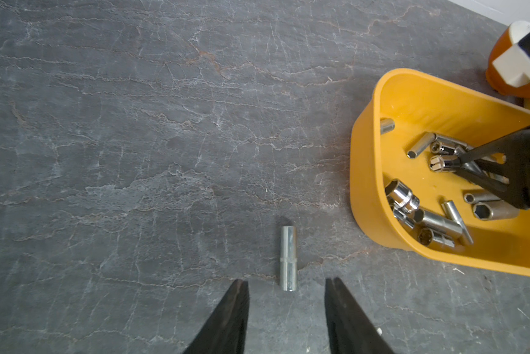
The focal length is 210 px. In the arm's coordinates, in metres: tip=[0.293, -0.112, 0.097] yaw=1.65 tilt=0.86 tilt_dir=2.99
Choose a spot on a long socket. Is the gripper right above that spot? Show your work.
Long socket: pixel (289, 231)
Where the gripper would land: (257, 271)
Error right in the picture ≈ 0.024 m
Error up in the picture ≈ 0.029 m
Picture right, in the arm's axes = (cos(yaw), sin(yaw)) = (cos(1.65), sin(1.65)) = (-0.079, 0.997)
Picture up, in the arm's axes = (-sin(yaw), cos(yaw)) = (-0.997, -0.079)
Move = error right × picture right + error up × picture up = 0.024 × (-0.079, 0.997) + 0.029 × (-0.997, -0.079) = (-0.031, 0.022) m
New position = tip + move = (0.293, -0.112) + (-0.031, 0.022) = (0.262, -0.090) m
Distance to move = √((-0.031)² + 0.022²) = 0.038 m
Lined up (within 0.02 m)? 0.038 ≥ 0.02, so no
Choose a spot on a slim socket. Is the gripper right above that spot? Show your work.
Slim socket: pixel (427, 139)
Where the gripper would land: (257, 271)
Error right in the picture ≈ 0.198 m
Error up in the picture ≈ 0.133 m
Picture right, in the arm's axes = (cos(yaw), sin(yaw)) = (cos(1.65), sin(1.65)) = (-0.079, 0.997)
Picture up, in the arm's axes = (-sin(yaw), cos(yaw)) = (-0.997, -0.079)
Move = error right × picture right + error up × picture up = 0.198 × (-0.079, 0.997) + 0.133 × (-0.997, -0.079) = (-0.148, 0.187) m
New position = tip + move = (0.293, -0.112) + (-0.148, 0.187) = (0.145, 0.075) m
Distance to move = √((-0.148)² + 0.187²) = 0.238 m
Lined up (within 0.02 m)? 0.238 ≥ 0.02, so no
